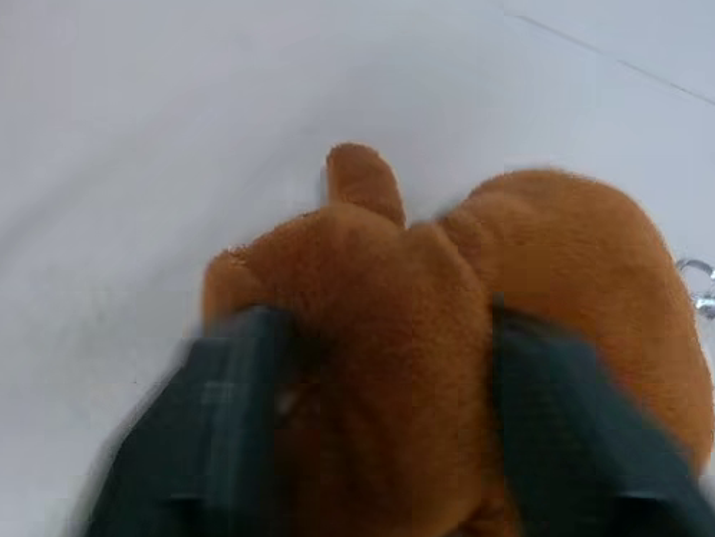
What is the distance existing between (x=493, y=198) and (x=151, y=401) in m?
0.073

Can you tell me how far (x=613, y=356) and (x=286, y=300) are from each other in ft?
0.185

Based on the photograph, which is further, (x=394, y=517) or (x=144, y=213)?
(x=144, y=213)

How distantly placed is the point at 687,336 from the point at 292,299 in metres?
0.074

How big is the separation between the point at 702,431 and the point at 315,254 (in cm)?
7.6

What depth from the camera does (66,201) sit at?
12.8 centimetres

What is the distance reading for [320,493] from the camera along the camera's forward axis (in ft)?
0.266

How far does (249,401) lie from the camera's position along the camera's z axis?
6.7 cm

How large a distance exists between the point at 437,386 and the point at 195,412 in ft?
0.119

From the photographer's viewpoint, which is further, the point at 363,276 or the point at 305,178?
the point at 305,178

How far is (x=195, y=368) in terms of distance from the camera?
0.074m

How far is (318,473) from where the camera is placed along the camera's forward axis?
82 millimetres

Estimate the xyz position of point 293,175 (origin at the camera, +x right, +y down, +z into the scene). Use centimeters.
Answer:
(-1.7, -2.4, 14.5)

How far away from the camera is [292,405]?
3.44 inches

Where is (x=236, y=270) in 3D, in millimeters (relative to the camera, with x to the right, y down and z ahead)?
(-21, 0, 98)

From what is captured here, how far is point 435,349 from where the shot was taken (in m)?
0.086

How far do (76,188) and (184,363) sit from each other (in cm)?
7.6

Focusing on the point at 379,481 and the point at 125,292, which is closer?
the point at 379,481

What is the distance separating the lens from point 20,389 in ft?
0.348

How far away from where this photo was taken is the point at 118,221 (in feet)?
0.421

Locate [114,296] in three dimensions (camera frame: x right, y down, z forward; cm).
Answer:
(-5.3, 0.6, 11.9)
